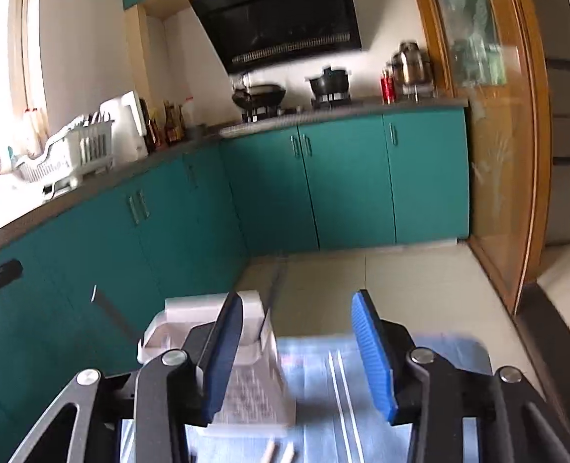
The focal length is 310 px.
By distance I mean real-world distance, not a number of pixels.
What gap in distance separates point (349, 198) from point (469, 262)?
72.0cm

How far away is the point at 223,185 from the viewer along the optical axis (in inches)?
62.41

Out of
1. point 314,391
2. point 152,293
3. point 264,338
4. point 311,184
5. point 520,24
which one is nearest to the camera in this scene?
point 264,338

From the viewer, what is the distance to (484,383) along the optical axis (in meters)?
0.07

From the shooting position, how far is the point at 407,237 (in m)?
1.58

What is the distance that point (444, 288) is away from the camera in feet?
4.07

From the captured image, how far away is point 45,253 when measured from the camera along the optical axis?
0.59 metres

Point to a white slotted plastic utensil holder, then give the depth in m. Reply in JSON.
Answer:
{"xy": [249, 391], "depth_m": 0.291}

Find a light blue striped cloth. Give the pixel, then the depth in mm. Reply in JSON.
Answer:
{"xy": [377, 456], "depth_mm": 266}

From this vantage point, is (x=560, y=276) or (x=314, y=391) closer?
(x=314, y=391)

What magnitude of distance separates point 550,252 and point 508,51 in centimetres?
110.8

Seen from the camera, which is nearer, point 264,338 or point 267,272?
point 264,338

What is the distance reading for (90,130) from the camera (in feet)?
2.66

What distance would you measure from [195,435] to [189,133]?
1.69 meters

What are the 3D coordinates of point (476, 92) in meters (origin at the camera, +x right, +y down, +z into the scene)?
(0.873, -0.636, 1.101)

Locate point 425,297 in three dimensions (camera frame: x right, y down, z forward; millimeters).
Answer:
(611, 292, 1222)

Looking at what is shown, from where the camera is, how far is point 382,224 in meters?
1.57

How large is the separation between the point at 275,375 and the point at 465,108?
152.1cm

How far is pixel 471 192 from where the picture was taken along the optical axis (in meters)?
1.40
